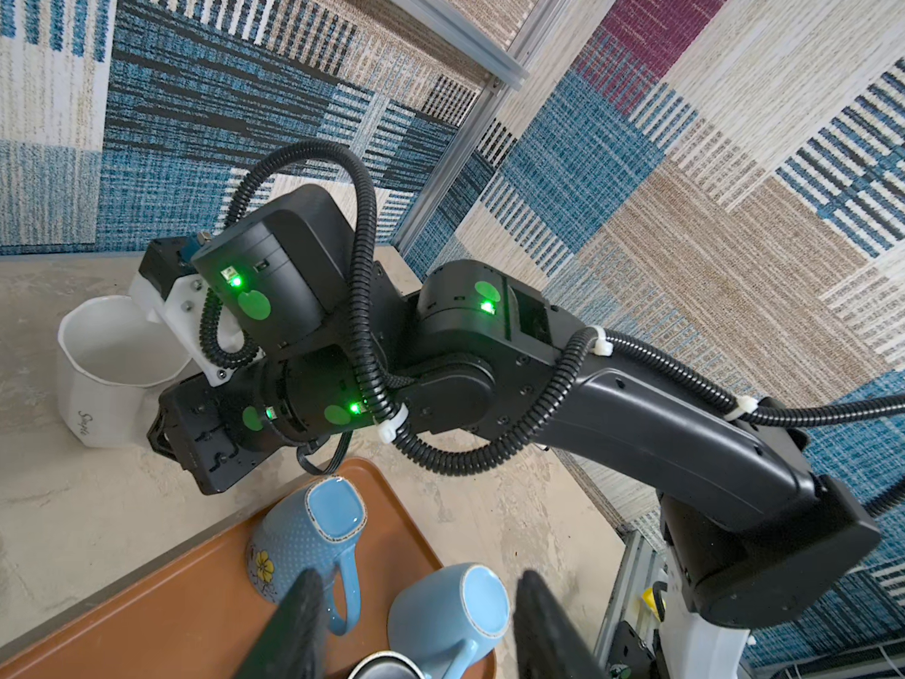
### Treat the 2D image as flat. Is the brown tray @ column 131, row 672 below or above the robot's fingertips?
Below.

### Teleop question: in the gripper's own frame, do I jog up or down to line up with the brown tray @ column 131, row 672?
Down.

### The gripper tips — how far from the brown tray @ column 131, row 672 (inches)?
12.9 inches.

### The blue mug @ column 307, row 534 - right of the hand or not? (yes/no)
No.

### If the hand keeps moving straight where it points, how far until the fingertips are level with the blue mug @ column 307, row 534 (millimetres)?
169 millimetres.

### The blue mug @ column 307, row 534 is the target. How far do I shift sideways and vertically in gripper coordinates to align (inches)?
Left by 3.7 inches and down by 6.7 inches.

